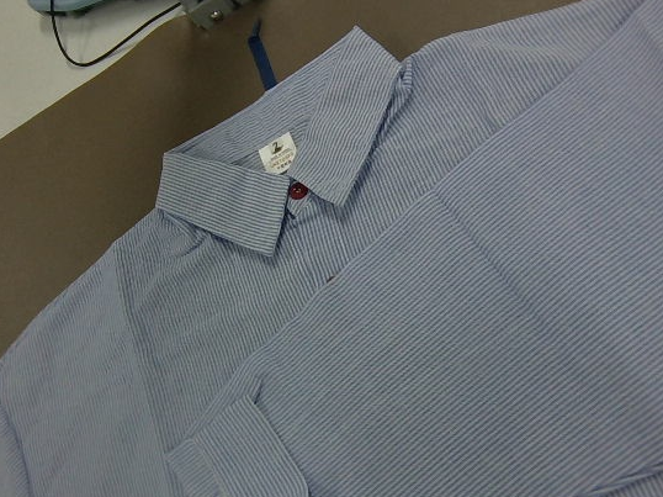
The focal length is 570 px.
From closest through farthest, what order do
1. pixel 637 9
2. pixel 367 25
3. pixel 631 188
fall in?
1. pixel 631 188
2. pixel 637 9
3. pixel 367 25

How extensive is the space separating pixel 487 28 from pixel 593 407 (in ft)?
0.76

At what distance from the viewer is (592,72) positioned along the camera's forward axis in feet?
1.04

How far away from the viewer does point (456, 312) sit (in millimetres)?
312

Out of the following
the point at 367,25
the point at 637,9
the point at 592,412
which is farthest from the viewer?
the point at 367,25

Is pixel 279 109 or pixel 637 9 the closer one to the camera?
pixel 637 9

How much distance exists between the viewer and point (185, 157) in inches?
16.22

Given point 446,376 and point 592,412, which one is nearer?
point 592,412

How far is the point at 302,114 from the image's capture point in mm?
393

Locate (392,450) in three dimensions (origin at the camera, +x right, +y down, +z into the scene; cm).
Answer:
(3.3, 10.9, 30.4)

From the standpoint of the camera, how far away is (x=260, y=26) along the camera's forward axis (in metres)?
0.43

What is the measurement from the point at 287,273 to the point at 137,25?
43.1 centimetres

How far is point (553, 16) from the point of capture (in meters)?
0.34

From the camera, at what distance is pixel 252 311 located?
36.6cm

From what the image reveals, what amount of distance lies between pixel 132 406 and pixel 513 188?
279 mm

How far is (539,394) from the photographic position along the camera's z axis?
283mm

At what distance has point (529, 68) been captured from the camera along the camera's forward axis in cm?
33.7

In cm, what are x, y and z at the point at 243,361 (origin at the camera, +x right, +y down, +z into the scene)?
(-5.6, 7.2, 36.1)

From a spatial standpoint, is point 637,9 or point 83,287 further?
point 83,287

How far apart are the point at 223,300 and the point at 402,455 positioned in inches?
6.05

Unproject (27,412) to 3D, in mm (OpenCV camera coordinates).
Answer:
(-218, 118, 414)

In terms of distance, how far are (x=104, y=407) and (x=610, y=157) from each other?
35.3 cm

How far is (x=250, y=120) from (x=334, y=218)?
0.343 ft
